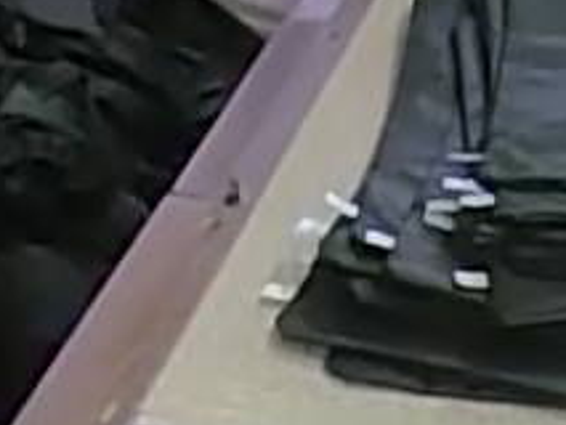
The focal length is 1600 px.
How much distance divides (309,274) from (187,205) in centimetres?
10.6

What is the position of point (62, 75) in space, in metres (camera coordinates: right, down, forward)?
(-0.198, -0.123, 1.458)

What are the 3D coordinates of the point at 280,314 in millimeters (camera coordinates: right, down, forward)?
(-1, 46, 729)

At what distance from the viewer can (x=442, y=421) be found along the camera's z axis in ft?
2.247

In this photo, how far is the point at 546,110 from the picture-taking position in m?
0.846

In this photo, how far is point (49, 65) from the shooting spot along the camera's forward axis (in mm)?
1470

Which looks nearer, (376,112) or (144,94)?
(376,112)

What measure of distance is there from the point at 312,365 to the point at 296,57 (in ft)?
0.849

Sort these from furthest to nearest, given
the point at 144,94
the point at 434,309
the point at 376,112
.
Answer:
1. the point at 144,94
2. the point at 376,112
3. the point at 434,309

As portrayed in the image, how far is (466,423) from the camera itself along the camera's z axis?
681mm

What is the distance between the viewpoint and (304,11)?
0.976 m

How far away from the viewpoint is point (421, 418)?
0.686 m

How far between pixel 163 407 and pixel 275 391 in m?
0.048

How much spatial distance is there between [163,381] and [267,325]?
0.058 meters

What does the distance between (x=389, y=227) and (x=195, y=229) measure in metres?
0.118

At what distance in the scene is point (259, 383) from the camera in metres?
0.706

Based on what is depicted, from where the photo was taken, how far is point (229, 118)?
87.6 centimetres

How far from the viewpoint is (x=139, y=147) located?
1401 mm

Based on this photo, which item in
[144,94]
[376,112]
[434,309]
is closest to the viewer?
[434,309]

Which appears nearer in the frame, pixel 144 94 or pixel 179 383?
pixel 179 383

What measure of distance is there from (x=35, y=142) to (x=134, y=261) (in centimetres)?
57.2

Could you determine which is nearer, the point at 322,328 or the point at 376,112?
the point at 322,328

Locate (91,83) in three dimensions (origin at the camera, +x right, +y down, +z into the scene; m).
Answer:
(-0.170, -0.115, 1.443)
